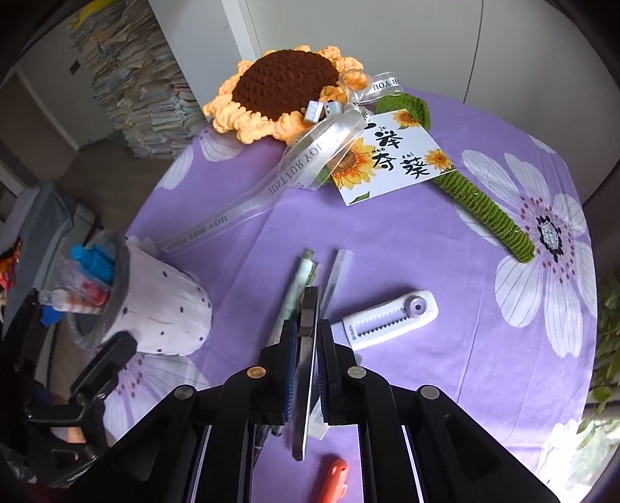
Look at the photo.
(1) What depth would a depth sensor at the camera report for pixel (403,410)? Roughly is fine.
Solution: about 0.06 metres
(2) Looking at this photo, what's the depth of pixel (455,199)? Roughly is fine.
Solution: about 0.18 metres
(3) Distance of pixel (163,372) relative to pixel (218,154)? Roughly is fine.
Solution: about 0.25 metres
